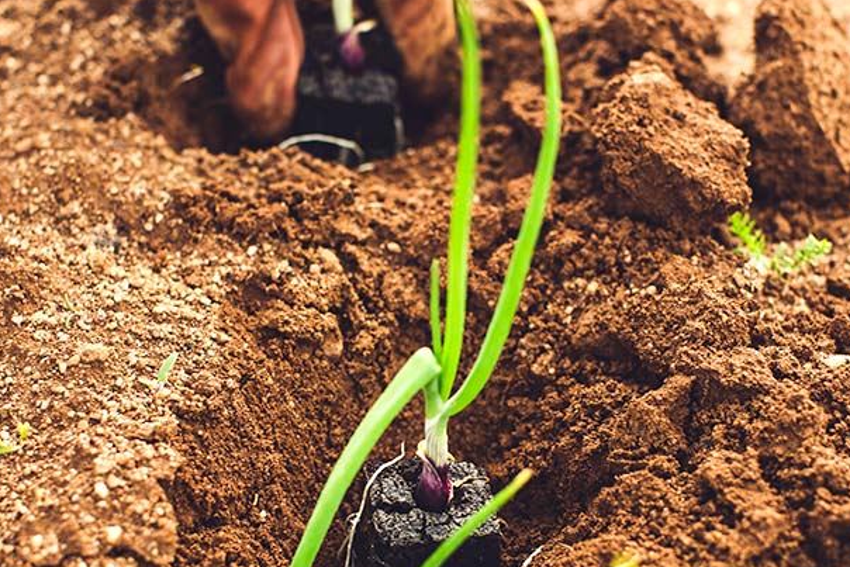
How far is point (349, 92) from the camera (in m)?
0.62
